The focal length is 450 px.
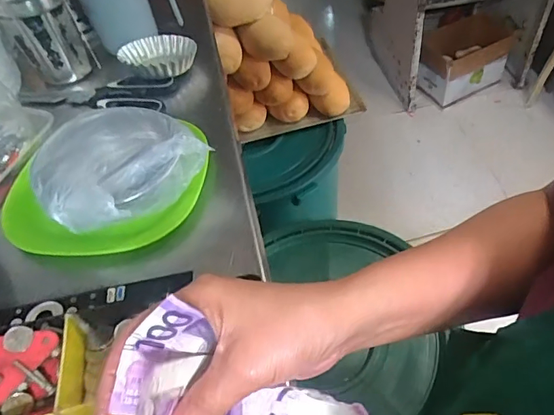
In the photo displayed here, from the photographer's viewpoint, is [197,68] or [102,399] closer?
[102,399]

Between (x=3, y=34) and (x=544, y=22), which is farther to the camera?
(x=544, y=22)

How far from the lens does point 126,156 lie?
49.3 centimetres

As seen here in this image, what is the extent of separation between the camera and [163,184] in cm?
47.9

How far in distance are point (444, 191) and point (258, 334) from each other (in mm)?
1758

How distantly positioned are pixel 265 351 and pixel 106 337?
0.234 metres

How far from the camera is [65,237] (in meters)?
0.488

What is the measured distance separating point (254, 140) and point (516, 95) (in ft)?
3.801

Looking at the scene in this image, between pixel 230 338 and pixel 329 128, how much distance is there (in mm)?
864

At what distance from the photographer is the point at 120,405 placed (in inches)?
9.30

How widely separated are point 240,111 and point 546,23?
1174 millimetres

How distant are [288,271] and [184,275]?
34.6 centimetres

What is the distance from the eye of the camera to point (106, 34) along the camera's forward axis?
720 mm

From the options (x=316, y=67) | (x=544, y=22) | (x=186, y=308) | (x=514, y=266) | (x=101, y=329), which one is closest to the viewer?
(x=186, y=308)

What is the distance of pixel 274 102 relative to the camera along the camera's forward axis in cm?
99.1

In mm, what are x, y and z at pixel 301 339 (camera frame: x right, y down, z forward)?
(15, 69, 245)

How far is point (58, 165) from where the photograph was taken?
48.2 centimetres

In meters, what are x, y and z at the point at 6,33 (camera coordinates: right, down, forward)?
(-0.315, -0.211, 0.610)

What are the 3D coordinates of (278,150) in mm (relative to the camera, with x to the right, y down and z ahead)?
(12, -134, 1063)

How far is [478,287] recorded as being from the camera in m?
0.279

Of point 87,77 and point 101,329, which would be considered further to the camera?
point 87,77

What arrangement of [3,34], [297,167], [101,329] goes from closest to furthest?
[101,329] < [3,34] < [297,167]

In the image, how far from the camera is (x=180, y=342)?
26.2 cm
